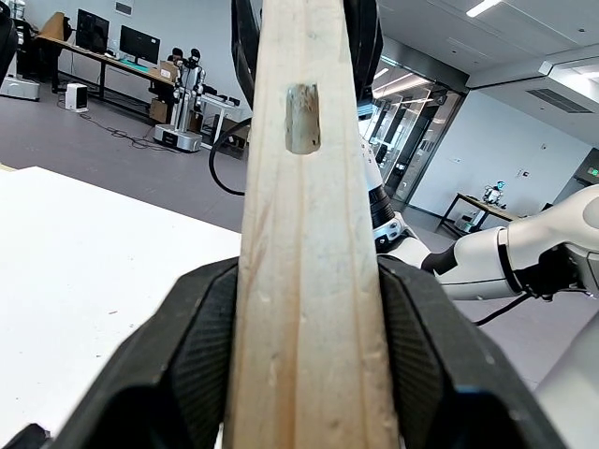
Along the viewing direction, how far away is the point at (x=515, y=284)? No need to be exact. Around 12 in.
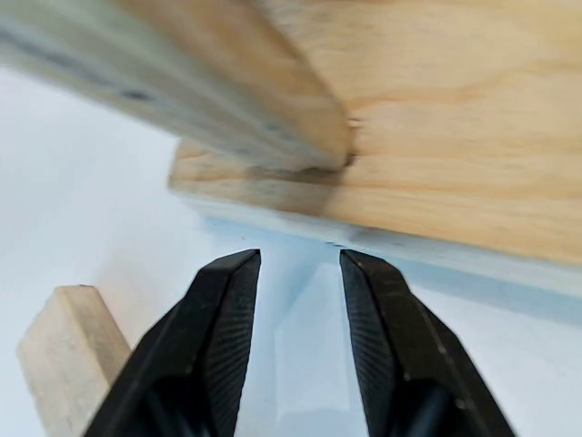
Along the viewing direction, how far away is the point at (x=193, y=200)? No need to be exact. Around 5 in.
